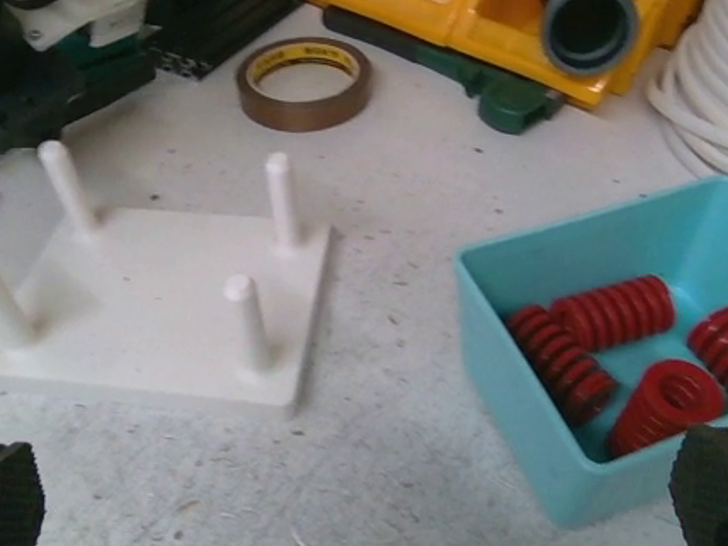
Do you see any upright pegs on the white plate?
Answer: Yes, the white plate has upright pegs on it.
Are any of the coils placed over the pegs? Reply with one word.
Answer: No
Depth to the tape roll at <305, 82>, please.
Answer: 0.493 meters
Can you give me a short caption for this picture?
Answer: Peg plate and springs on a workbench
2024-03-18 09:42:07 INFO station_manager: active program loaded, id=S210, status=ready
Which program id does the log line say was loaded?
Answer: The log line says program S210 was loaded.
